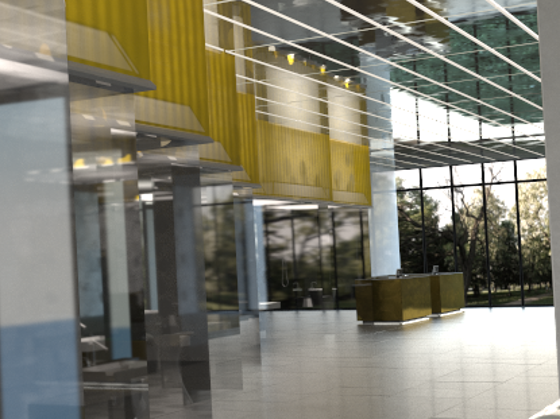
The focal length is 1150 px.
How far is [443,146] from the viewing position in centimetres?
4237

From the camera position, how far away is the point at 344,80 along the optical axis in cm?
2503

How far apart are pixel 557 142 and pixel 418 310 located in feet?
104

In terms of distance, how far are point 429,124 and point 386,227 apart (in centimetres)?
1573

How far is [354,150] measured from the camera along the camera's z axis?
3902 centimetres

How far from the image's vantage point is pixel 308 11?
703 inches

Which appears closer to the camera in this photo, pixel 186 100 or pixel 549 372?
pixel 186 100

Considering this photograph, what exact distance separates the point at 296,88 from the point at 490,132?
46.3ft

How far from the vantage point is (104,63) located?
991cm

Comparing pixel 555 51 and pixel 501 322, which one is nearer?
pixel 555 51

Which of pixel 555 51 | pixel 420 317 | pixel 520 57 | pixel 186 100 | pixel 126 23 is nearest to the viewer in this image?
pixel 126 23

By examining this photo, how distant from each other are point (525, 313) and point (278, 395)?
2669 centimetres

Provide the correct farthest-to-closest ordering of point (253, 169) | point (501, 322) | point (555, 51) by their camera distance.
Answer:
1. point (501, 322)
2. point (253, 169)
3. point (555, 51)

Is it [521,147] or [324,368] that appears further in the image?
[521,147]

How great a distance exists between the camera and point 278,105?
2825cm

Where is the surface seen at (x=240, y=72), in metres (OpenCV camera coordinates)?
(-0.77, -2.64, 22.87)

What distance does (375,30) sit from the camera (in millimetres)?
19848

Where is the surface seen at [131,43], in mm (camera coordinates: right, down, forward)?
(-1304, -1491, 10407)

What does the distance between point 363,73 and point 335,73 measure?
633 mm

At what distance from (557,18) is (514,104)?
817 inches

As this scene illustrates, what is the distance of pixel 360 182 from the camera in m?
39.4

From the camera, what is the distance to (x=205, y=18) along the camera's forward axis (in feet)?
57.8

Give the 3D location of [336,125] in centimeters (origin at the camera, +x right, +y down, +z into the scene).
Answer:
(143, -229, 3348)
